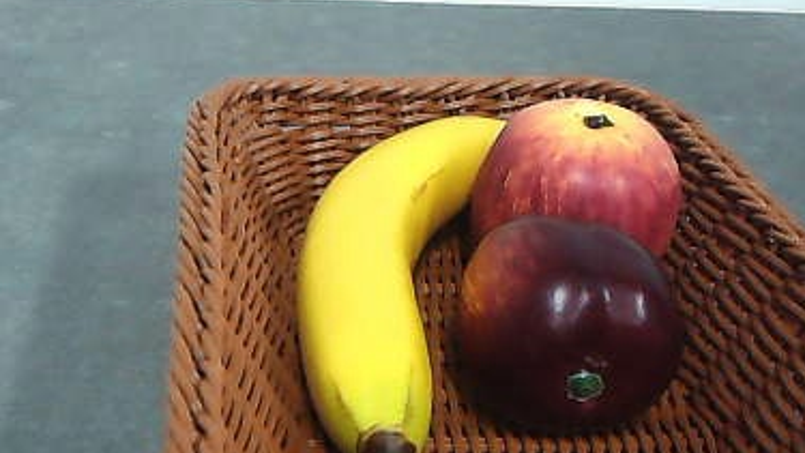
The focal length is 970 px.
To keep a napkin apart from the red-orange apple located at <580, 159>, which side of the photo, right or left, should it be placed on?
left
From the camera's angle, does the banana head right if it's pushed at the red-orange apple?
yes
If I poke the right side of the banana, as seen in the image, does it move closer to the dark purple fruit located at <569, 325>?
no
